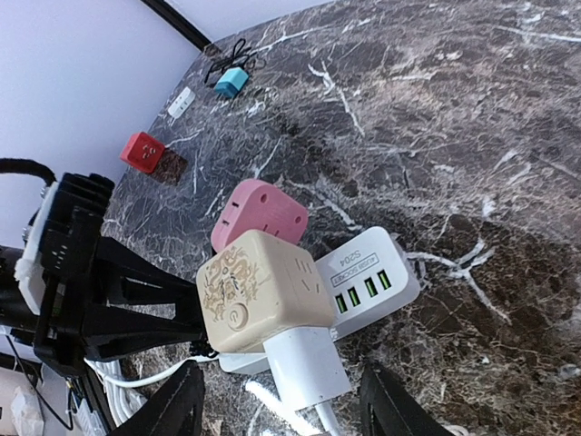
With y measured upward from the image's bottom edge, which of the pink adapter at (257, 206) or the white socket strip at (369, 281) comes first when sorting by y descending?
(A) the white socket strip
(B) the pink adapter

B

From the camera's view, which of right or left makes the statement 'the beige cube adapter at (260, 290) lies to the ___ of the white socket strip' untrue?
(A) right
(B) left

A

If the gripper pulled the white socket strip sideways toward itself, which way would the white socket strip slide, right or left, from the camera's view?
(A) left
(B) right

A

